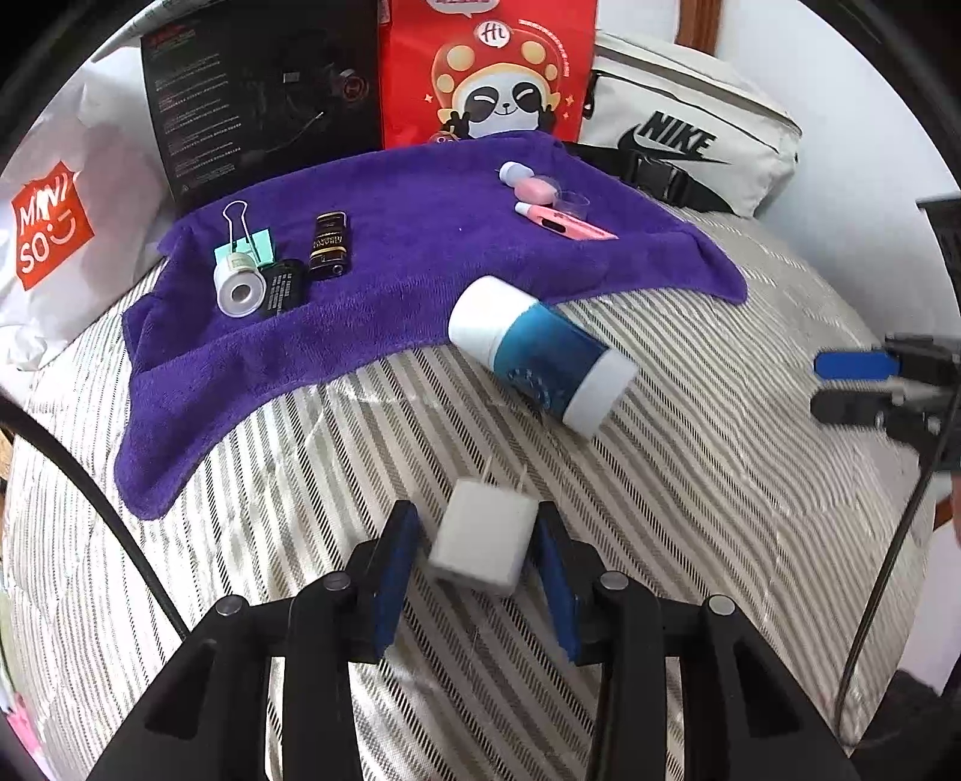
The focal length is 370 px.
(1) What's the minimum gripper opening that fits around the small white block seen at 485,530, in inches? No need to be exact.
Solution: 1
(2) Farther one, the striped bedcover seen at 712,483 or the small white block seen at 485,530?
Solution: striped bedcover
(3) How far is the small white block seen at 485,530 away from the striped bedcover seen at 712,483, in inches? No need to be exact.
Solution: 4
